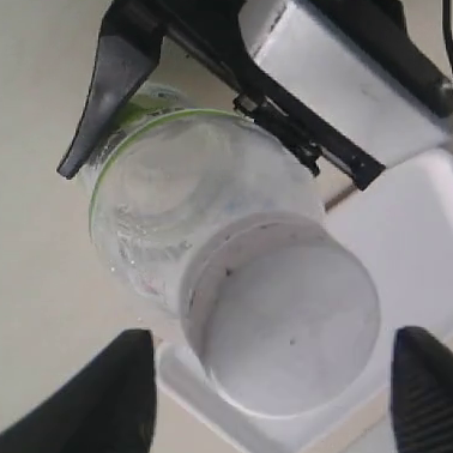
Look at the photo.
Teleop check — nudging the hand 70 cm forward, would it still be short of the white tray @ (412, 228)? no
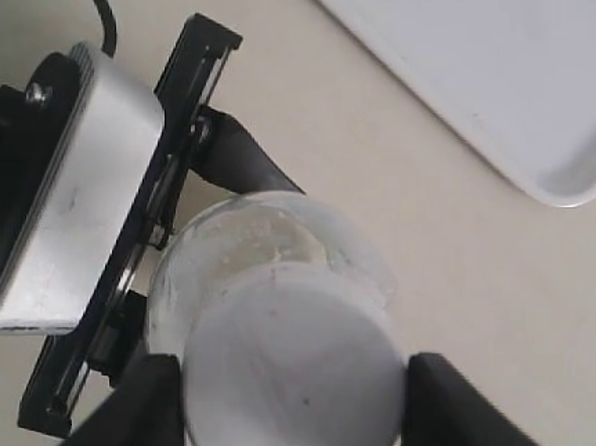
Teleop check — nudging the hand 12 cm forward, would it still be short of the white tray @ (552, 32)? yes
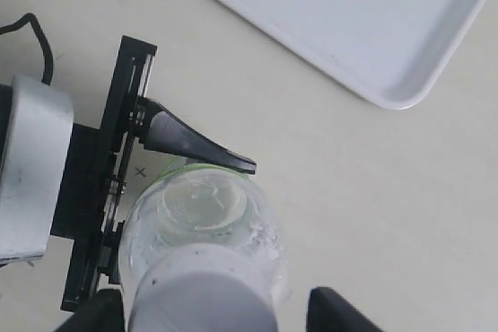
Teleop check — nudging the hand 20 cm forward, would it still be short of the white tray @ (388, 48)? yes
